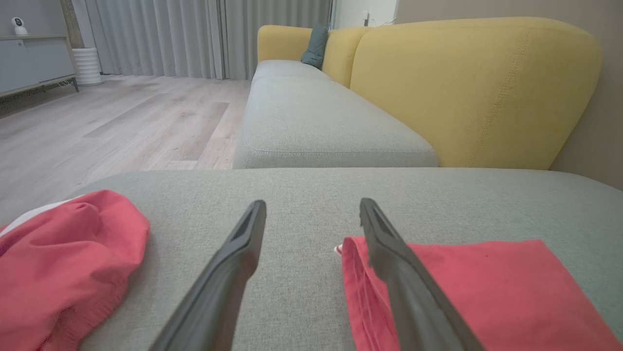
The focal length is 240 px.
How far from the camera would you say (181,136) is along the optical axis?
57.02 inches

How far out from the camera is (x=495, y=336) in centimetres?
14.5

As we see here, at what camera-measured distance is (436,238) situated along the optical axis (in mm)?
270

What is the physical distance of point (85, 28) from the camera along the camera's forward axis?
103.93 inches

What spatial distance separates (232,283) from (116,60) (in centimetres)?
424.2

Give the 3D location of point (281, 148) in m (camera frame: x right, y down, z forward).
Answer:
(-0.073, -0.091, 0.579)

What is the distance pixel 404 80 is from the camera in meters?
0.91

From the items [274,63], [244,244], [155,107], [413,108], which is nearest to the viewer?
[244,244]

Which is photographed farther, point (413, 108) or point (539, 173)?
point (413, 108)

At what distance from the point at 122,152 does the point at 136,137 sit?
0.21 meters

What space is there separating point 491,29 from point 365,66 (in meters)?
0.78

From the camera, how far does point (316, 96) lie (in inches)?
38.00

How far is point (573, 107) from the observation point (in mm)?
564

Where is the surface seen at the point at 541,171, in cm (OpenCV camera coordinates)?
(52.8, -3.3, 52.6)

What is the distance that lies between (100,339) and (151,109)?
217.9 centimetres

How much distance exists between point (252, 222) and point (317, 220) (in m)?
0.20

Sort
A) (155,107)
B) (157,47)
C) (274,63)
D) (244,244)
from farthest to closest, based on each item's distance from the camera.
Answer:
(157,47) → (274,63) → (155,107) → (244,244)

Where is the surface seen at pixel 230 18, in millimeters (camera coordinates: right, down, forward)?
(-1047, -2172, 3012)

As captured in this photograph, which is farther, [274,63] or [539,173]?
[274,63]

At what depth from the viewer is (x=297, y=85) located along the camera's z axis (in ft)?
3.77

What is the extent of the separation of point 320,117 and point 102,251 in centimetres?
62.2

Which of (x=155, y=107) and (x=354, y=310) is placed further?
(x=155, y=107)

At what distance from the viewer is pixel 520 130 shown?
1.888ft
